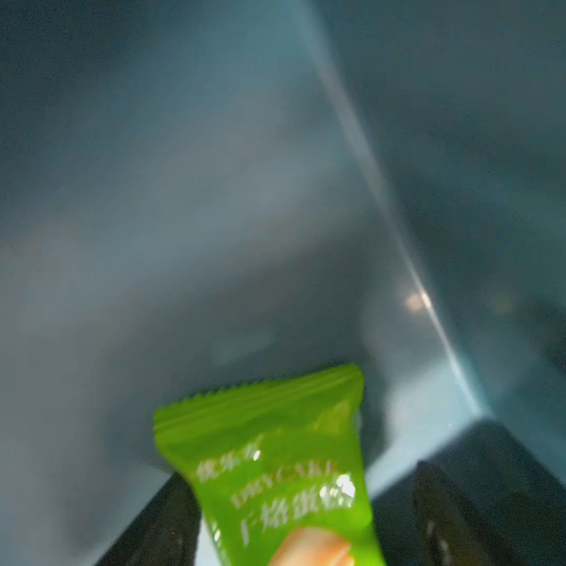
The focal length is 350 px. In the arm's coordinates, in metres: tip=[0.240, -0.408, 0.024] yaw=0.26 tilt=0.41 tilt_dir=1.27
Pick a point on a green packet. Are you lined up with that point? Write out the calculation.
Green packet: pixel (263, 442)
Where the gripper would land: (274, 458)
Error right in the picture ≈ -0.005 m
Error up in the picture ≈ 0.012 m
Picture right, in the arm's axes = (cos(yaw), sin(yaw)) = (cos(0.26), sin(0.26)) = (0.966, 0.257)
Picture up, in the arm's axes = (-sin(yaw), cos(yaw)) = (-0.257, 0.966)
Move = error right × picture right + error up × picture up = -0.005 × (0.966, 0.257) + 0.012 × (-0.257, 0.966) = (-0.008, 0.010) m
Goal = tip + move = (0.240, -0.408) + (-0.008, 0.010) = (0.232, -0.398) m
Distance to move = √((-0.008)² + 0.010²) = 0.013 m
Lined up (within 0.02 m)? 0.013 < 0.02, so yes
